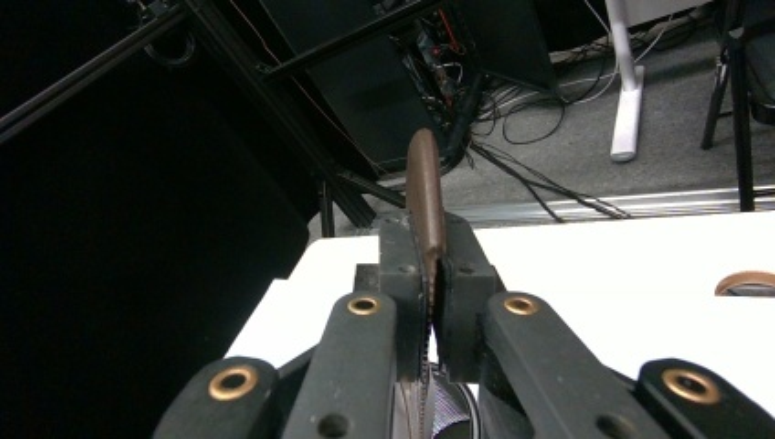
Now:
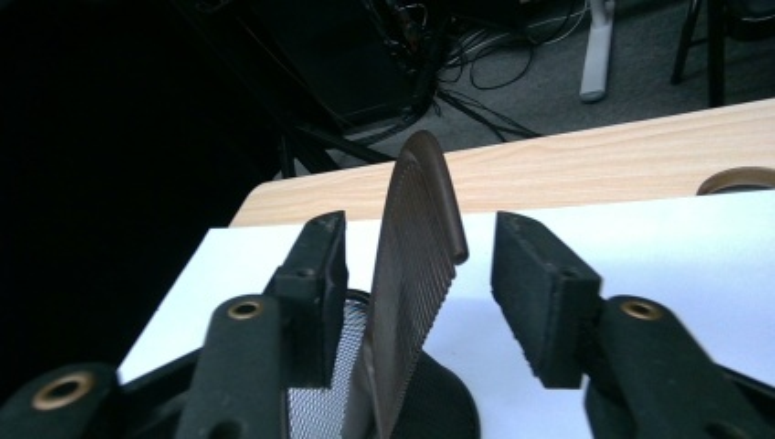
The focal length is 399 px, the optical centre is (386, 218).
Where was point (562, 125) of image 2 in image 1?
[592, 183]
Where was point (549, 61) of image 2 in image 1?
[580, 120]
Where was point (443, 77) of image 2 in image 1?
[476, 130]
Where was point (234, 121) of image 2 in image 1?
[280, 166]
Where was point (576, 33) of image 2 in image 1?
[607, 94]
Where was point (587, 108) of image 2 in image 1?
[618, 168]
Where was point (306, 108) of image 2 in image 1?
[346, 156]
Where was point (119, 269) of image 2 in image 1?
[169, 302]
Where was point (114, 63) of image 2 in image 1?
[182, 114]
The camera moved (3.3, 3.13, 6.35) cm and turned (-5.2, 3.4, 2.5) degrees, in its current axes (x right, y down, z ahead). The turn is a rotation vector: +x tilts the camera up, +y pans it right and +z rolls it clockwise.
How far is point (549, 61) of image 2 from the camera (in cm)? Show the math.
In image 1: (580, 120)
Lens distortion: small
Corrected for the turn = (580, 120) rotated by (5.2, -3.4, -2.5) degrees = (551, 76)
Shift in y = 76 - 61 = 15 px
Pixels from centre = 76 - 218 = -142 px
Depth = (focal length × move down - pixels from centre × move ahead) / shift = (399 × 3.13 - (-142) × 6.35) / 15 = (1248.87 - (-901.7)) / 15 = 2150.57 / 15 = 143.4 cm
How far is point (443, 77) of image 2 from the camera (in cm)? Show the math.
In image 1: (476, 130)
Lens distortion: small
Corrected for the turn = (476, 130) rotated by (5.2, -3.4, -2.5) degrees = (449, 89)
Shift in y = 89 - 77 = 12 px
Pixels from centre = 89 - 218 = -129 px
Depth = (focal length × move down - pixels from centre × move ahead) / shift = (399 × 3.13 - (-129) × 6.35) / 12 = (1248.87 - (-819.15)) / 12 = 2068.02 / 12 = 172.3 cm
